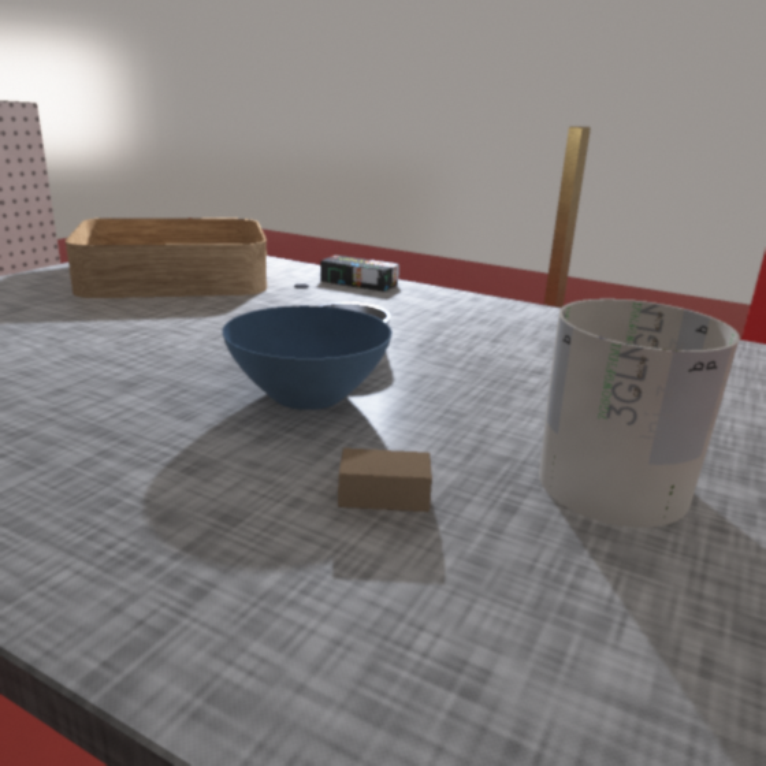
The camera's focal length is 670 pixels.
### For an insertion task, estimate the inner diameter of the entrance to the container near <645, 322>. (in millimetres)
94

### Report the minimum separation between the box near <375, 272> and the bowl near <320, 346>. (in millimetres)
265

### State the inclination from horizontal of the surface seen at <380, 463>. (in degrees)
0

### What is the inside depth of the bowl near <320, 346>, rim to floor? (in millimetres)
53

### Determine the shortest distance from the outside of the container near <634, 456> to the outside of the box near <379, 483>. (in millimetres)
72

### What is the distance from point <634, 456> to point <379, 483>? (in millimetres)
141

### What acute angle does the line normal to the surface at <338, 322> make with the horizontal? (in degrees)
23

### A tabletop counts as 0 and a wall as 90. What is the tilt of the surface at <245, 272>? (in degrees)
90

